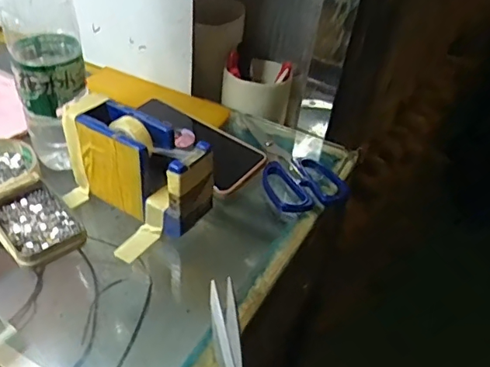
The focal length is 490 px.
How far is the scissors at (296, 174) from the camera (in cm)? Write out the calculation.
Opposite edges: (243, 120), (348, 187)
Real span parallel to the image plane ≈ 13.2 cm
Span in the image = sqrt((348 - 243)^2 + (187 - 120)^2) = 125 px
Distance = focal length * real span / span in the image = 490 * 13.2 / 125 = 51.7 cm
